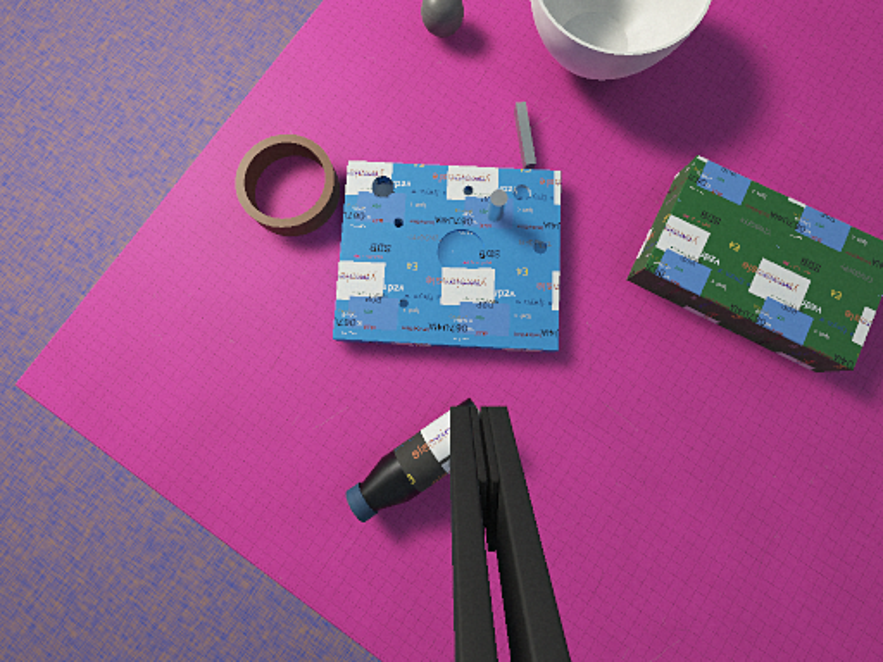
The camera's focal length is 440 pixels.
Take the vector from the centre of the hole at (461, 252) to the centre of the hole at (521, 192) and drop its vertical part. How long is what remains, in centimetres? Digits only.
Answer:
8
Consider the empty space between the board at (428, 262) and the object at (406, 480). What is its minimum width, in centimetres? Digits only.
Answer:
5
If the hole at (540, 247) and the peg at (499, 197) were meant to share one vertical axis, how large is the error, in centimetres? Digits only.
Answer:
5
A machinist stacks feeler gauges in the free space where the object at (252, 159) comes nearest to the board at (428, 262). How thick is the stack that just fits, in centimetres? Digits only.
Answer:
1
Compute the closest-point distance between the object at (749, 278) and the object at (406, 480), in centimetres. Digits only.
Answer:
19
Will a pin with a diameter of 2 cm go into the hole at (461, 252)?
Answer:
yes
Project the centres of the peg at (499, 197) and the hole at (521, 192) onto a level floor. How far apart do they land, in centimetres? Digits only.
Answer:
3
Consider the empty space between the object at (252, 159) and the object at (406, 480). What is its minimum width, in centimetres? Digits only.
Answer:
22
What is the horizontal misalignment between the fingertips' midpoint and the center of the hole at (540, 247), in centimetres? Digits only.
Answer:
17
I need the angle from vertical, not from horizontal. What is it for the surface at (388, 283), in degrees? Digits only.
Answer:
90
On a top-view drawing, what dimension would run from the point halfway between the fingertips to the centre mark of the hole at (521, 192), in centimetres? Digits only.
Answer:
21
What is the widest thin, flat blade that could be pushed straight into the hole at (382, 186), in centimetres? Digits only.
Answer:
2
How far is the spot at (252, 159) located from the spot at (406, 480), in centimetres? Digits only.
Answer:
33
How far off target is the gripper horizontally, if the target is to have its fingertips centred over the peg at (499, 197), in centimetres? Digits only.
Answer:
18
